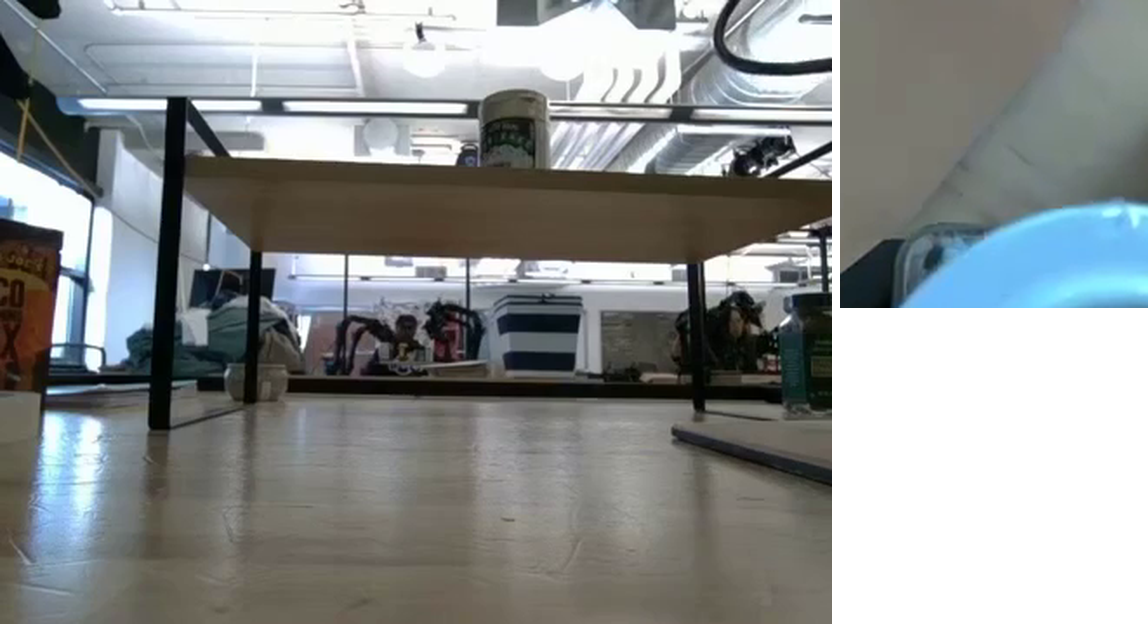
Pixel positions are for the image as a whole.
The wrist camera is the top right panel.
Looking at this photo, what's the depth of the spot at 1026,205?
0.156 m.

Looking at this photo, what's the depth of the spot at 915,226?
0.158 m.

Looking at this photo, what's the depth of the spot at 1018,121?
0.155 m.

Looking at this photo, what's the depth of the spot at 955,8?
0.153 m.

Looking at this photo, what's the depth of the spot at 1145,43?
0.152 m.

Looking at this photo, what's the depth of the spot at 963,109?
0.155 m.

